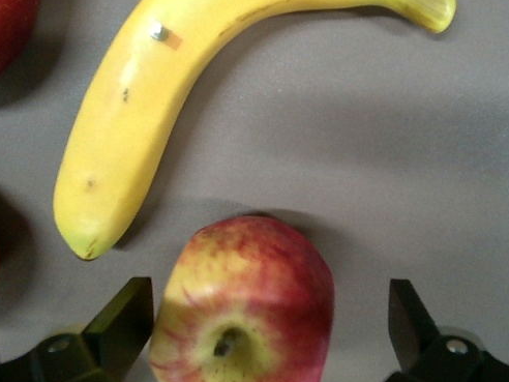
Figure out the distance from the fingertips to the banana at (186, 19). 5 in in a straight line.
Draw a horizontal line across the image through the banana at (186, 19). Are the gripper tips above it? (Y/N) N.
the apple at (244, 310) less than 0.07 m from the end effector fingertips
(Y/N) Y
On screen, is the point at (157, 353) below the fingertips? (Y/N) Y.
